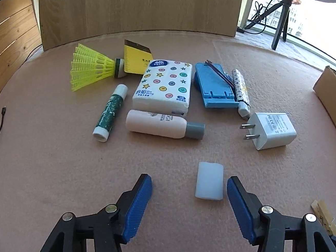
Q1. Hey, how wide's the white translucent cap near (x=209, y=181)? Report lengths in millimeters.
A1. 22 millimeters

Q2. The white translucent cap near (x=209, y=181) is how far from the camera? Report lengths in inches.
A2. 4.8 inches

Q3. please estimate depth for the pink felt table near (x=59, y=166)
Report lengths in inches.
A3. 4.5 inches

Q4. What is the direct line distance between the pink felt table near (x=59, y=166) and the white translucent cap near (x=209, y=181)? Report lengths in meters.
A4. 0.144 meters

